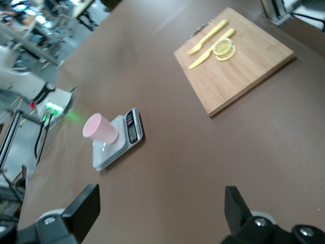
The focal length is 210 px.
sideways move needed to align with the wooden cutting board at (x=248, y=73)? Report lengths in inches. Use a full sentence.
The left/right gap between the gripper fingers and the wooden cutting board at (x=248, y=73) measures 7.3 in right.
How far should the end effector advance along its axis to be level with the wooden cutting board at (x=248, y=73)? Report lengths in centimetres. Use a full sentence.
Only counting the approach direction, the wooden cutting board at (x=248, y=73) is forward of the fingertip plane by 36.8 cm.
